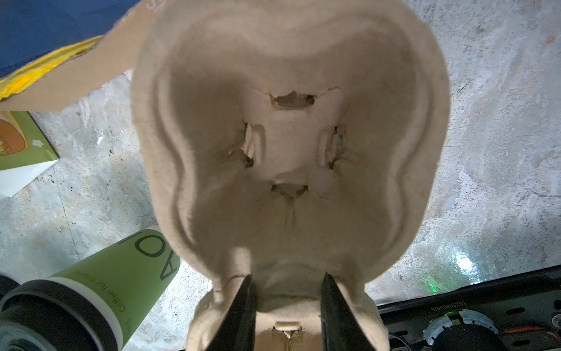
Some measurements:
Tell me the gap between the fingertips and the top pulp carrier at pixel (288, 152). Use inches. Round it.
Distance is 3 in.
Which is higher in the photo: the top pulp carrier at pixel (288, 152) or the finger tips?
The top pulp carrier at pixel (288, 152) is higher in the photo.
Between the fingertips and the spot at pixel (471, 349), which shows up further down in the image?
In the image, the spot at pixel (471, 349) appears further down.
